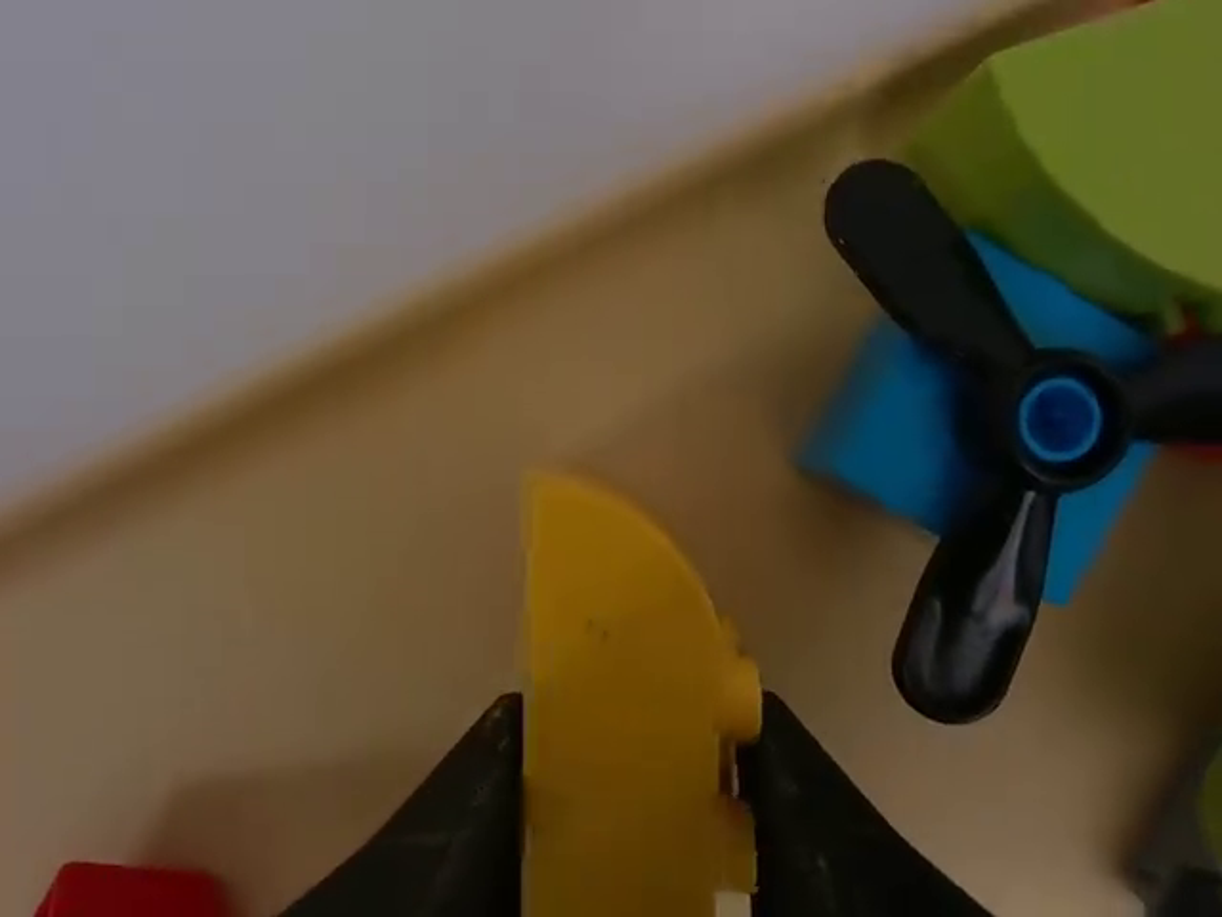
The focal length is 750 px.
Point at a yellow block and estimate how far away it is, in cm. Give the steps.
Pixel: (642, 692)
Edge pixels: (528, 696), (759, 698)
Apparent size = √((759 - 528)² + (698 - 696)²) = 231 px
Actual size ≈ 2.5 cm
Depth = focal length · actual size / apparent size = 750 · 2.5 / 231 = 8.1 cm
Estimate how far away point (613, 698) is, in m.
0.08
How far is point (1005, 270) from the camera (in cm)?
8.3
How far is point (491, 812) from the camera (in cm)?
7.4
